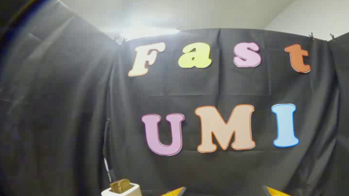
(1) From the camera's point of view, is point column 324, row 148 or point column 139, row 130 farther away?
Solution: point column 139, row 130
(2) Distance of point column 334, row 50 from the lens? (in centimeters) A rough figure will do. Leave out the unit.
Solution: 71
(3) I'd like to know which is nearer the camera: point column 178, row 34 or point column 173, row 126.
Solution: point column 173, row 126
